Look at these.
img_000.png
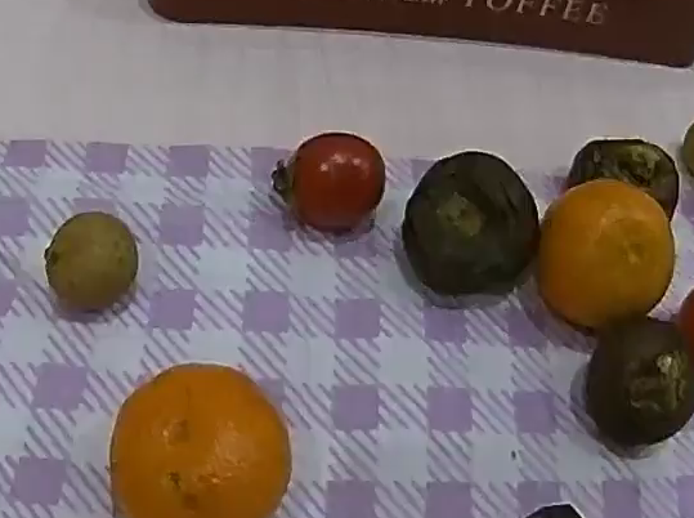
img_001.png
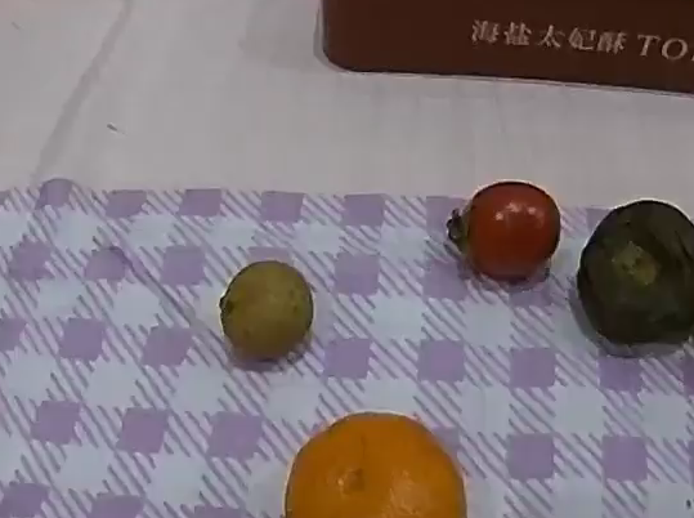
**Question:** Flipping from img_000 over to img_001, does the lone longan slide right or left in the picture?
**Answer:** right

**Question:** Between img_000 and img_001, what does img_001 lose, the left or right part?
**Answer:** right

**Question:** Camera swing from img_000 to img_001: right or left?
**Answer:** left

